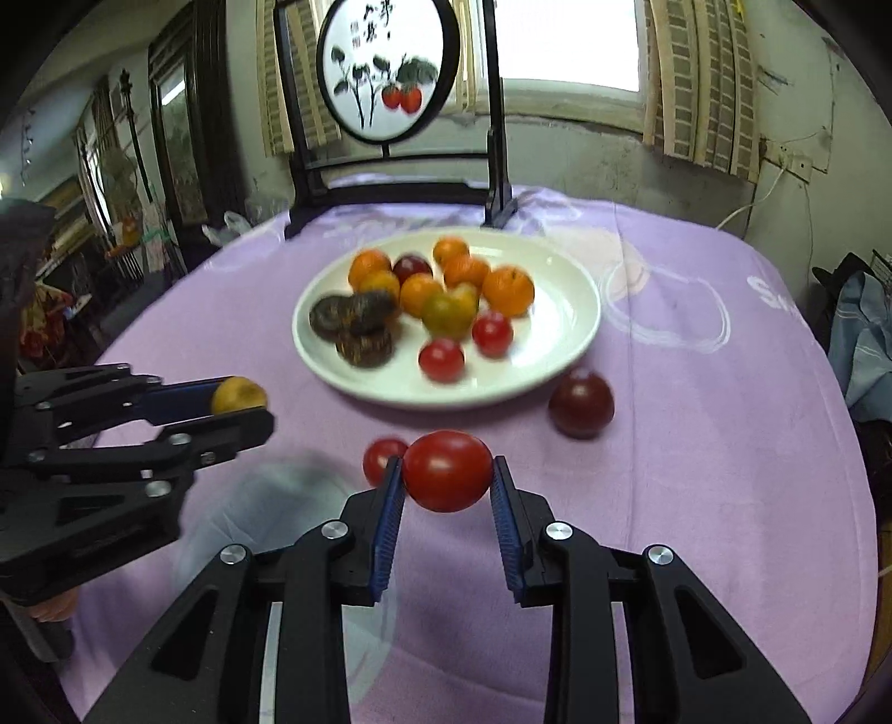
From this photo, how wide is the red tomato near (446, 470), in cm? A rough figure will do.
3 cm

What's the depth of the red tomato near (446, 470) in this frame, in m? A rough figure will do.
0.10 m

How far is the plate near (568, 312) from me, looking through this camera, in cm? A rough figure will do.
27 cm

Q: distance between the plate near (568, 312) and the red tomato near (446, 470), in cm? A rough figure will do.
22 cm

